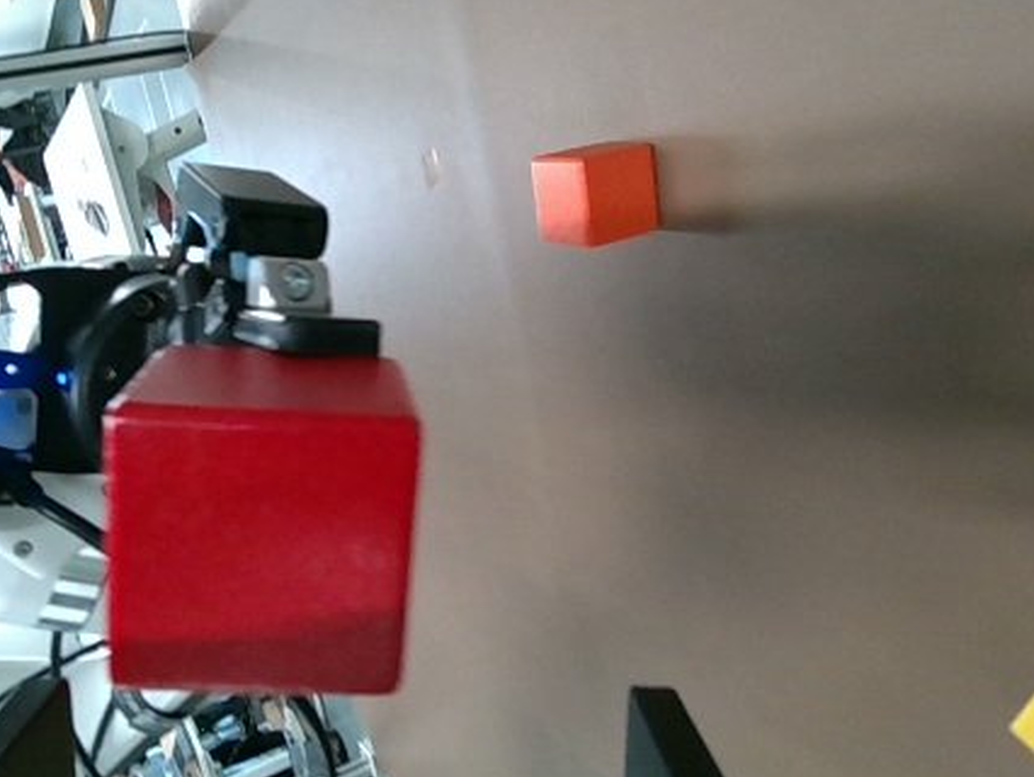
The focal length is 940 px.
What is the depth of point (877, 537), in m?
0.455
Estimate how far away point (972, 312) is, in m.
0.378
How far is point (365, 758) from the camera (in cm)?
153.8
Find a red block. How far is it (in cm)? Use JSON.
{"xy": [260, 469], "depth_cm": 17.2}
